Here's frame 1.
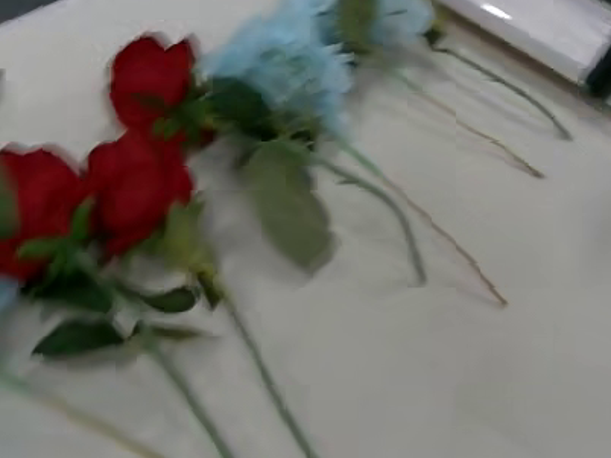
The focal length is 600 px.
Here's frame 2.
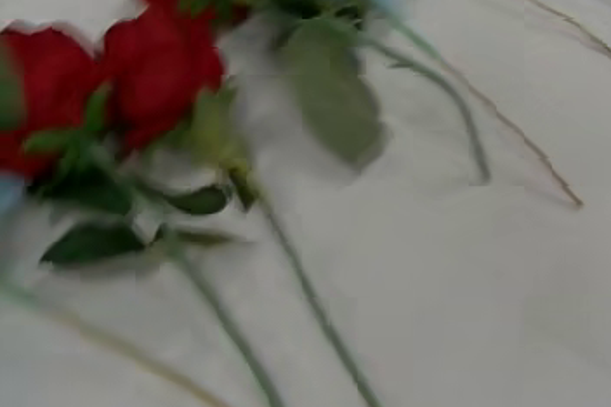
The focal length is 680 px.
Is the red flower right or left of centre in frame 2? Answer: left
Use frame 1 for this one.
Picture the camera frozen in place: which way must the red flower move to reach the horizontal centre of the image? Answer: right
